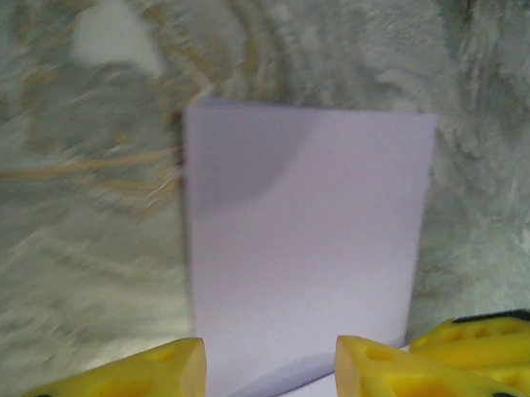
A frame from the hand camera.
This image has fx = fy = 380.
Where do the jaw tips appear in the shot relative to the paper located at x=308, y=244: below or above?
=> below
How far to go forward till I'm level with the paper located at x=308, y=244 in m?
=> 0.058 metres
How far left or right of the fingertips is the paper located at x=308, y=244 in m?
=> right: 0.015 metres
